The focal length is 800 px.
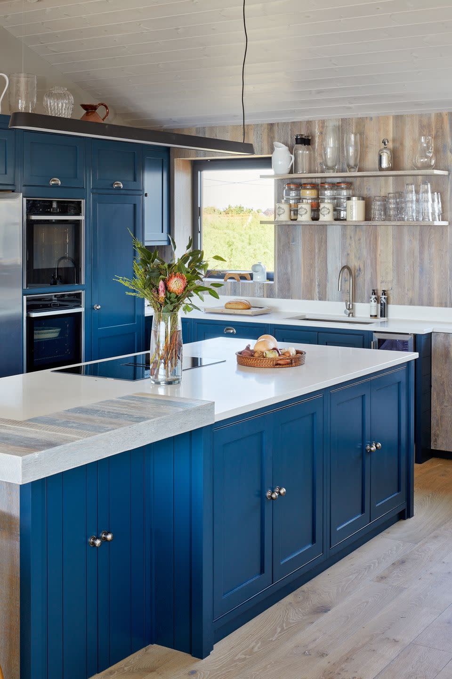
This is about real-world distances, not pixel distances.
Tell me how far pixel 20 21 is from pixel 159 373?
315 centimetres

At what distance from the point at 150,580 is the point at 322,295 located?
3609 millimetres

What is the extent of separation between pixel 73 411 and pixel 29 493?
388mm

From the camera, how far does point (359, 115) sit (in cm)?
570

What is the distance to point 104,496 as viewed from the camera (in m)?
2.62

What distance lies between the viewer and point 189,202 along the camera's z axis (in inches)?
268

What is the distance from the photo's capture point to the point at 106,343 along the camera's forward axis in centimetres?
590

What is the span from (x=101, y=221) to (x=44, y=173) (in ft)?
2.08

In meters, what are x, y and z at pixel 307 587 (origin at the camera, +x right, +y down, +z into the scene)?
(0.34, 1.05, 3.38)

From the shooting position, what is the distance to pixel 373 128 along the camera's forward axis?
224 inches

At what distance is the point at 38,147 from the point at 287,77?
1698mm

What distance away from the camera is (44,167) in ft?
17.1

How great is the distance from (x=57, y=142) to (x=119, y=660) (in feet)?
11.7

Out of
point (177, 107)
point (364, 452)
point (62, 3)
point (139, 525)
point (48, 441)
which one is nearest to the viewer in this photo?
point (48, 441)

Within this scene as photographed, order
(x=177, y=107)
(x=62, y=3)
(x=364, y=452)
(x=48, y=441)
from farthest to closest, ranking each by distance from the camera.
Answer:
(x=177, y=107), (x=62, y=3), (x=364, y=452), (x=48, y=441)

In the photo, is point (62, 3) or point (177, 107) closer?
point (62, 3)

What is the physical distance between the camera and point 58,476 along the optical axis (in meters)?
2.40

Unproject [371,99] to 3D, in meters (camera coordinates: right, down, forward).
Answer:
(0.98, -1.62, 5.41)

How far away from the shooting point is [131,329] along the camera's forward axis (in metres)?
6.12

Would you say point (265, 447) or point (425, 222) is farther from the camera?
point (425, 222)

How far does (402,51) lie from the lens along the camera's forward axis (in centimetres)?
472

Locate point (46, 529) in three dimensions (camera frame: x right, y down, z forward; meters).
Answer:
(-0.53, 0.56, 2.37)
